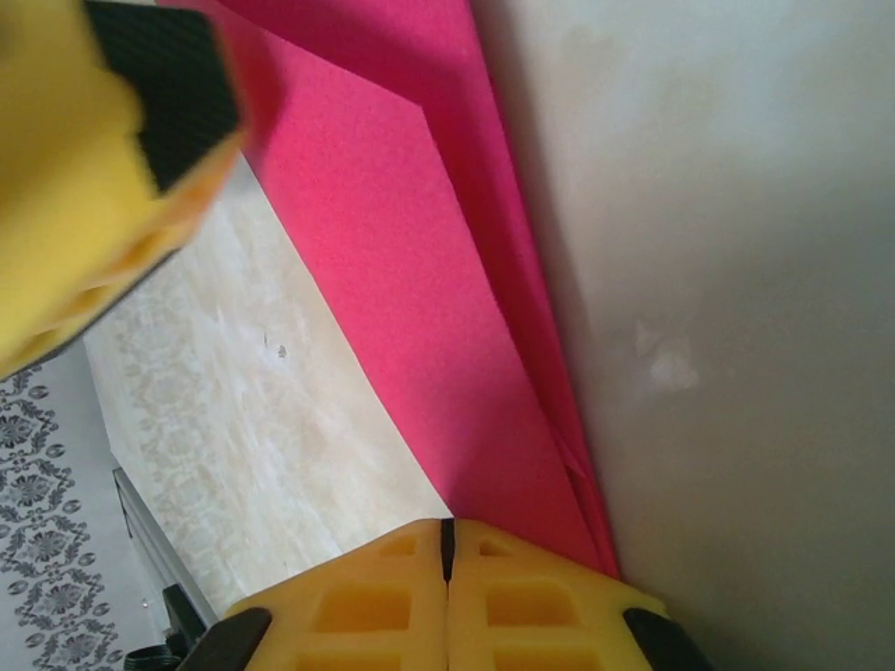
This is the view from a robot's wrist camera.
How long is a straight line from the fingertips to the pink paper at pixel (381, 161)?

approx. 6.4 centimeters

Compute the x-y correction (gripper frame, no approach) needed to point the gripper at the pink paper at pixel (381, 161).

left by 1.0 centimeters and up by 6.1 centimeters

